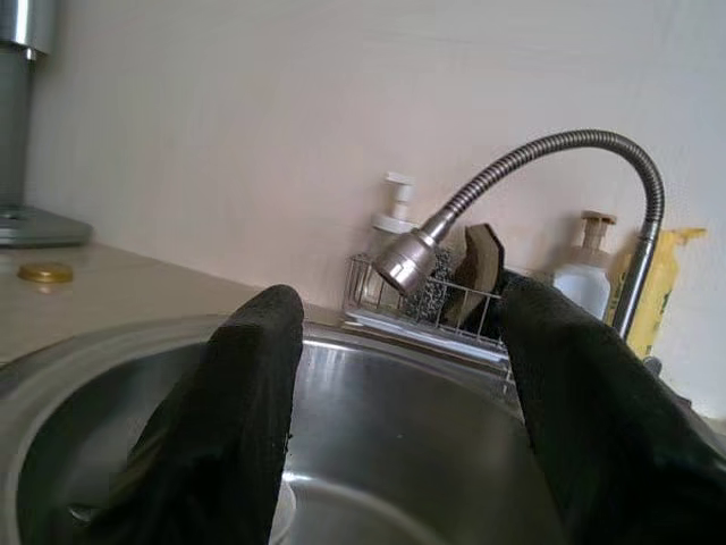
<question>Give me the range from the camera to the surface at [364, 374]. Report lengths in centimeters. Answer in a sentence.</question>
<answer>The depth of the surface at [364, 374] is 49.6 cm.</answer>
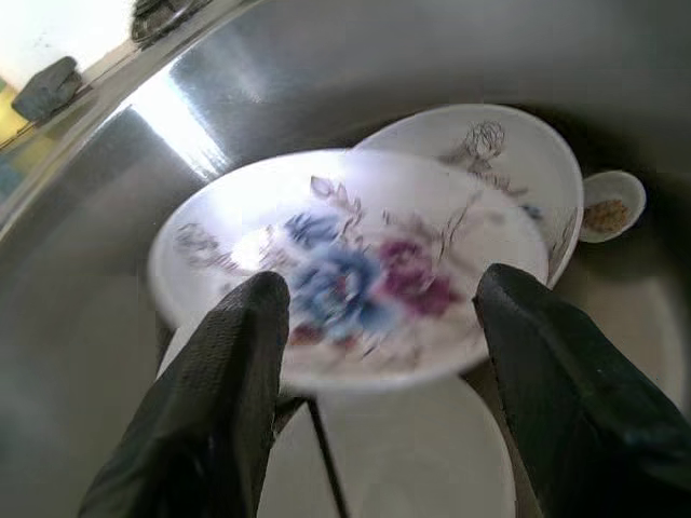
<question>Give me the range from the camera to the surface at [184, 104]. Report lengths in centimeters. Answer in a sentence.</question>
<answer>The depth of the surface at [184, 104] is 32.0 cm.</answer>
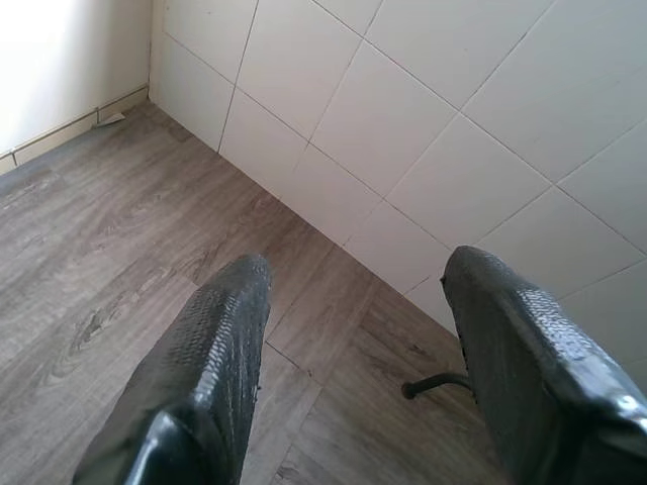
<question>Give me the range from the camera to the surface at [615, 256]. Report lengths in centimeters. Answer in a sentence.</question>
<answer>The depth of the surface at [615, 256] is 68.4 cm.</answer>
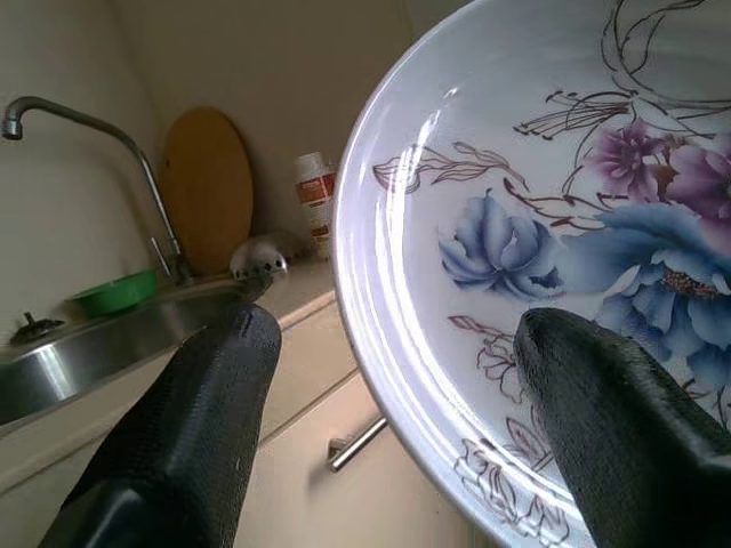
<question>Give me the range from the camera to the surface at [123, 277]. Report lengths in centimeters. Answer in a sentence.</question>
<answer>The depth of the surface at [123, 277] is 84.8 cm.</answer>
